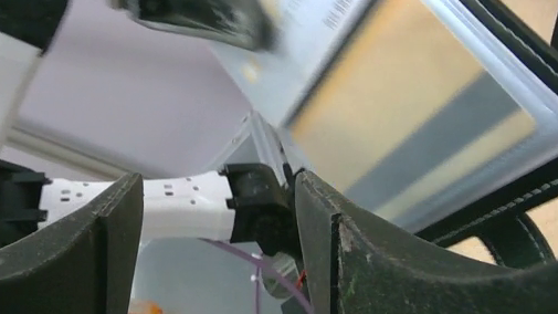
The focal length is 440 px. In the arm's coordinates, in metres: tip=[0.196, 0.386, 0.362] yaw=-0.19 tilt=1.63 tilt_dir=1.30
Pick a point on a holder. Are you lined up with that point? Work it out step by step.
Holder: pixel (480, 184)
Where the gripper would land if lowered vertically: below the image
Error right in the image ≈ 0.059 m
Error up in the image ≈ -0.010 m, ignoring height (the point only appears above the landing spot because of the viewpoint)
Image right, in the arm's axes = (cos(yaw), sin(yaw)) = (cos(-0.19), sin(-0.19)) = (0.982, -0.189)
Image up, in the arm's axes = (-sin(yaw), cos(yaw)) = (0.189, 0.982)
Move = error right × image right + error up × image up = 0.059 × (0.982, -0.189) + (-0.010) × (0.189, 0.982) = (0.056, -0.021) m
New position = tip + move = (0.196, 0.386) + (0.056, -0.021) = (0.252, 0.365) m
Distance to move = √(0.056² + (-0.021)²) = 0.060 m
Lined up (within 0.02 m)? 0.060 ≥ 0.02, so no
